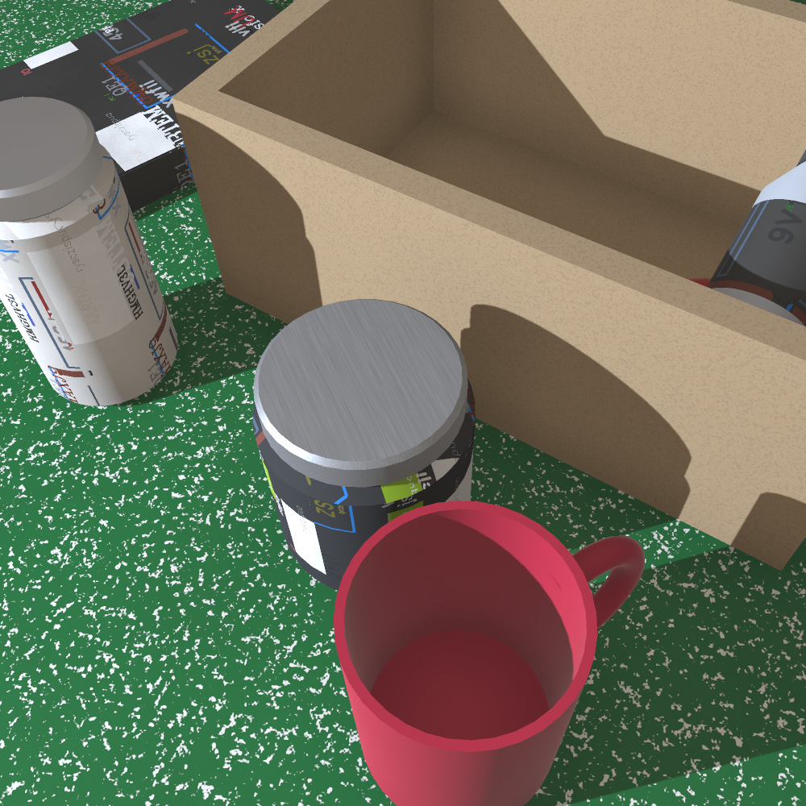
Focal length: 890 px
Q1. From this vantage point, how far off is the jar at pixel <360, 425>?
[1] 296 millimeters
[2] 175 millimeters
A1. 1

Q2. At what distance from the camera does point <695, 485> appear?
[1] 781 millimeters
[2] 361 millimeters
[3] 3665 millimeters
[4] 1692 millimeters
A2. 2

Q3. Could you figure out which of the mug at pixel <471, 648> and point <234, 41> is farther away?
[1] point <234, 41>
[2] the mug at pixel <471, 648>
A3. 1

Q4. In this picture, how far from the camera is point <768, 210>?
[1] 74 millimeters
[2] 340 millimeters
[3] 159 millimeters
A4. 2

